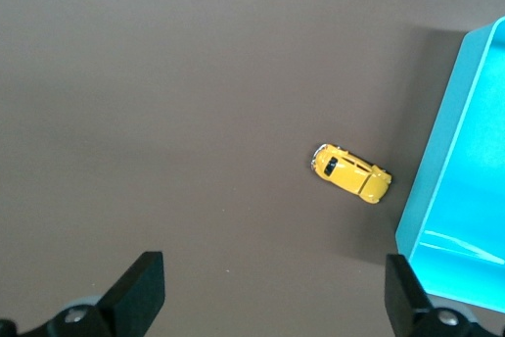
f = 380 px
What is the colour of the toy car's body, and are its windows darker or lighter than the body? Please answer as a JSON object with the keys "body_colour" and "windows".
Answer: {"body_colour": "yellow", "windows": "darker"}
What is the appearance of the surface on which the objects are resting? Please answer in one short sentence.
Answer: The objects are resting on a flat, plain greyish-brown surface.
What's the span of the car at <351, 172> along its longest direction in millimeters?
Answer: 109
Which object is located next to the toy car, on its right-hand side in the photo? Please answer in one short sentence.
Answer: A bright blue open container is located to the right of the toy car.
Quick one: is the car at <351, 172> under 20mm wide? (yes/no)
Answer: No
